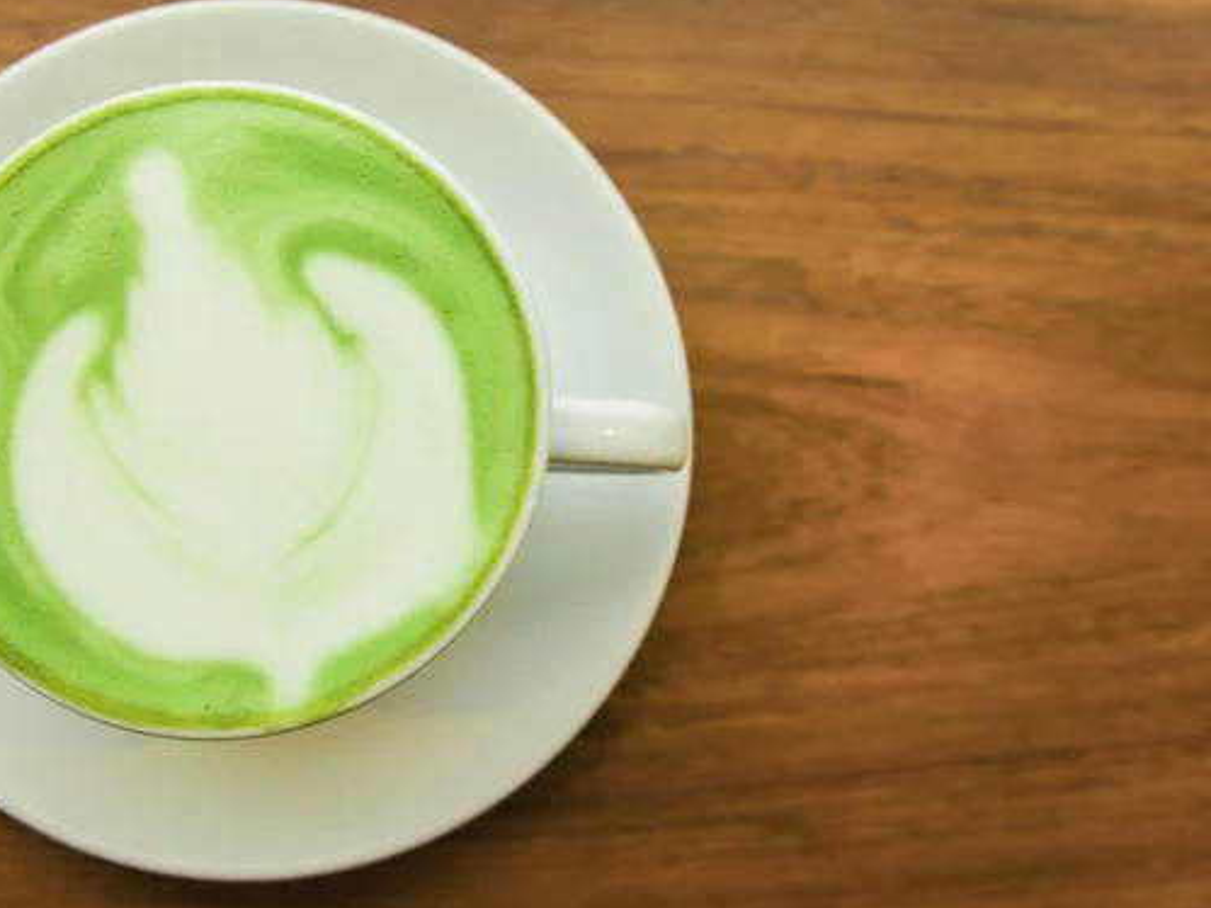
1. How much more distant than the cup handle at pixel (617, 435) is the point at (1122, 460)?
2.3 inches
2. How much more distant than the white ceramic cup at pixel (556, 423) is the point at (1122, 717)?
2.3 inches
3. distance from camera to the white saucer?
14.9 inches
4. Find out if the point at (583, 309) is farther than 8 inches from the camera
yes
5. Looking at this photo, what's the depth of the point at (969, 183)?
16.4 inches
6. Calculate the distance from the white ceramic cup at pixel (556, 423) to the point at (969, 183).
4.5 inches
